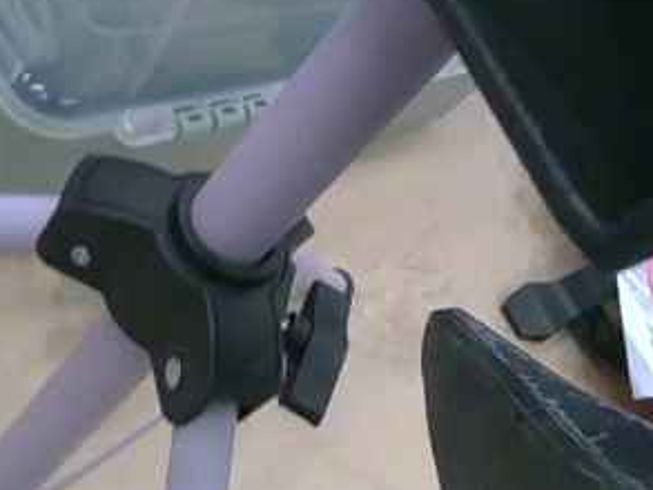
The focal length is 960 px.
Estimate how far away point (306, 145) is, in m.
0.18
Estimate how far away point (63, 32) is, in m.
0.34
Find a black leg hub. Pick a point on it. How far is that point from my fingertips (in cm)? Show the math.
Where the fingertips would meet: at (189, 325), depth ≈ 14.8 cm
Black leg hub: at (241, 353), depth ≈ 19.6 cm
Forward = object depth − fingertip depth = 19.6 − 14.8 = 4.8 cm
Right of the fingertips ≈ 0.8 cm
Down from the fingertips ≈ 1.4 cm
Distance = √(forward² + right² + down²) = √(4.8² + 0.8² + 1.4²) = 5.1 cm
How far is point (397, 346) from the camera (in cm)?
53.4
